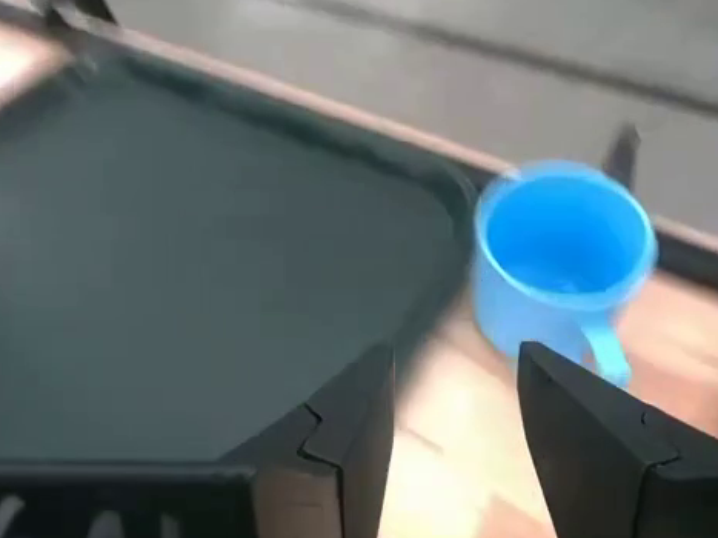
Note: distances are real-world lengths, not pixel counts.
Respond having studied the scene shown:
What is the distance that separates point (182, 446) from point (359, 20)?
200.2 centimetres

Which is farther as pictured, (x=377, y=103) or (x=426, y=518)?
(x=377, y=103)

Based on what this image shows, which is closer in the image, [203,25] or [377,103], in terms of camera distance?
[377,103]

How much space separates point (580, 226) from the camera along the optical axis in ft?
0.924

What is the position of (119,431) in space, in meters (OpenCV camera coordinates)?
(-0.139, 0.095, 0.305)

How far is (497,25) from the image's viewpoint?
1872 mm

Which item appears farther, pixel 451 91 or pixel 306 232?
pixel 451 91

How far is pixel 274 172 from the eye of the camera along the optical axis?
41.0 cm

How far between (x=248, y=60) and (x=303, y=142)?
1.650 m

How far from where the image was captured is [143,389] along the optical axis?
31.8 centimetres

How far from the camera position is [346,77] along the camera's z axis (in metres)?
1.776

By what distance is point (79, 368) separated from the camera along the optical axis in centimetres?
33.2

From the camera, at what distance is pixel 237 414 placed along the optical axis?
0.301 meters

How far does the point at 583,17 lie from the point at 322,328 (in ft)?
6.670

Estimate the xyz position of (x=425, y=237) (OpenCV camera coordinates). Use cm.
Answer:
(4.8, -2.2, 35.5)

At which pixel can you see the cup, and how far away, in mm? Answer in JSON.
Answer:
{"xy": [561, 255], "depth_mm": 305}

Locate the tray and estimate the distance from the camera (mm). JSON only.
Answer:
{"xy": [146, 255], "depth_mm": 378}

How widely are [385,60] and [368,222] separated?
1615 millimetres

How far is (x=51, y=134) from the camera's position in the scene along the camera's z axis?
0.470 metres
